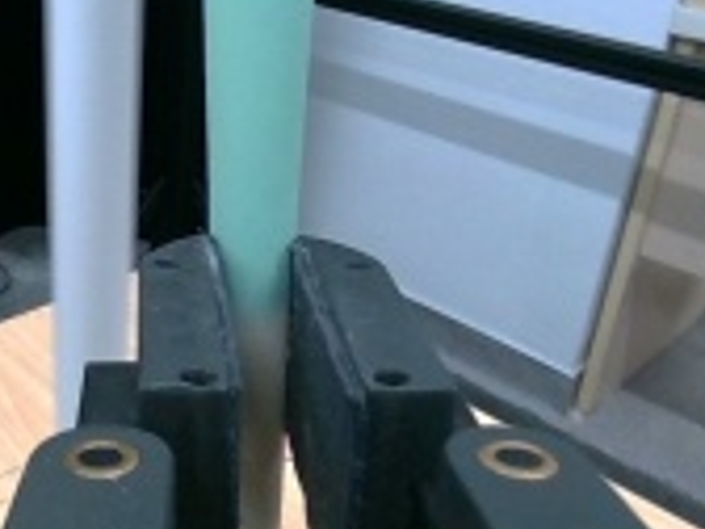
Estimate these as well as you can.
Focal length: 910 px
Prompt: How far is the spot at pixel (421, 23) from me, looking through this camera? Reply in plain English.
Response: 133 cm from the camera.

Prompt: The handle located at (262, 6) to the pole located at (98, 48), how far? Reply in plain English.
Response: Around 10 cm, point to point.

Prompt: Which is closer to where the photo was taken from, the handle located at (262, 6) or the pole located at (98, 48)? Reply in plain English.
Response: the handle

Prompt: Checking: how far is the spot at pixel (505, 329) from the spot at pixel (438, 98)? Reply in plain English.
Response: 43 cm or so.

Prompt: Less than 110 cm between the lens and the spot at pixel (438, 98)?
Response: No

